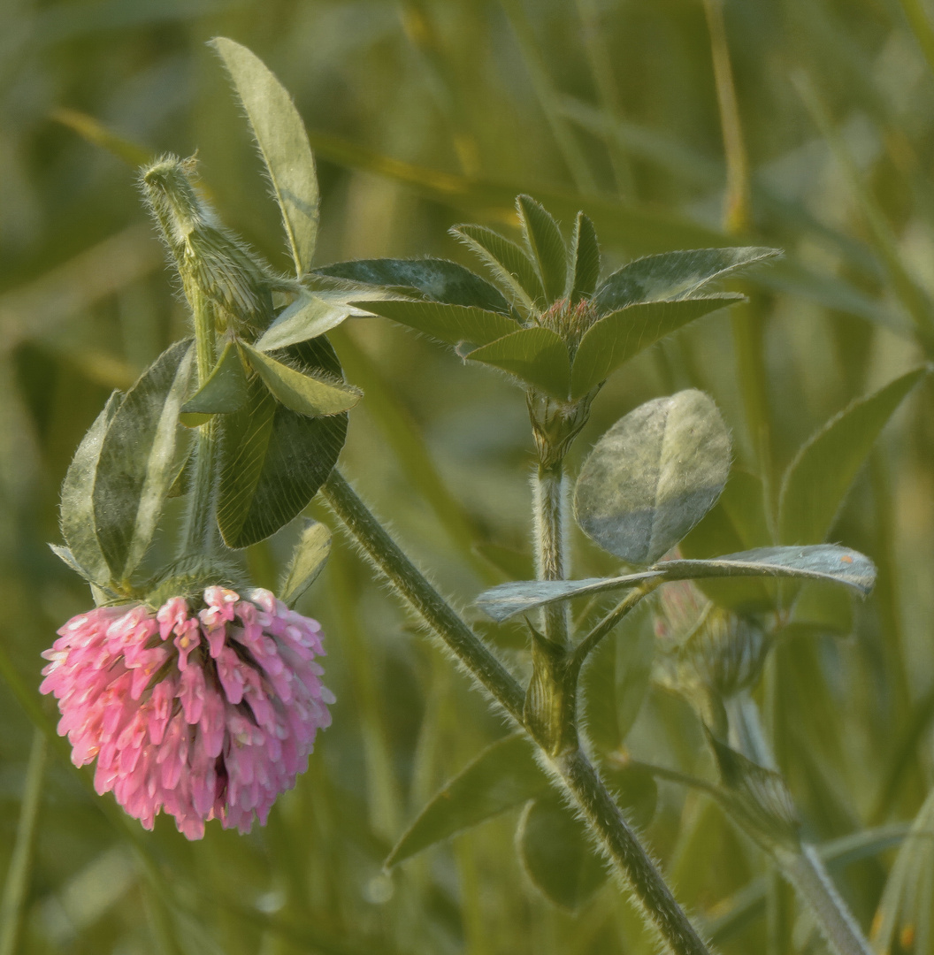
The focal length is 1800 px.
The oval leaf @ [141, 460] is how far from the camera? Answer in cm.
17.0 cm.
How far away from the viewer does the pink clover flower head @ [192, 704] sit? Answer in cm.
16.5 cm.
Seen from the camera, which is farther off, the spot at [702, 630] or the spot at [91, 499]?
The spot at [702, 630].
